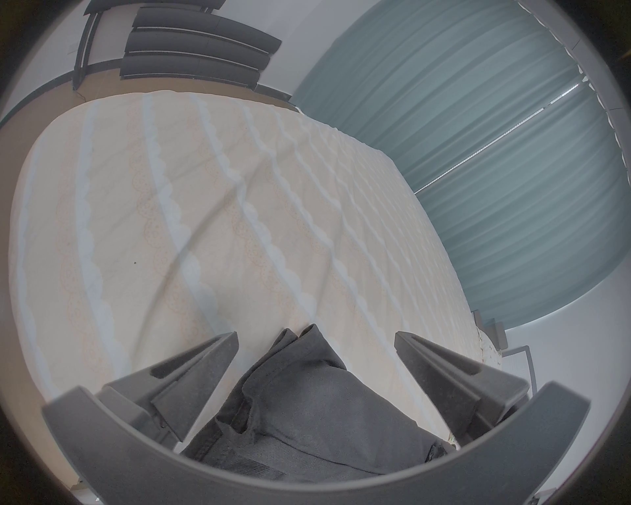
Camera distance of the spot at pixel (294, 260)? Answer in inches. 7.3 in
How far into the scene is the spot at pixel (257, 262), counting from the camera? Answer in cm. 15.6 cm
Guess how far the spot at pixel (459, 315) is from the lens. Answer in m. 0.649 m
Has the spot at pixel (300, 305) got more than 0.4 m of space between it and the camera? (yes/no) No
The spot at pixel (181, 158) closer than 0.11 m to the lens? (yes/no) No
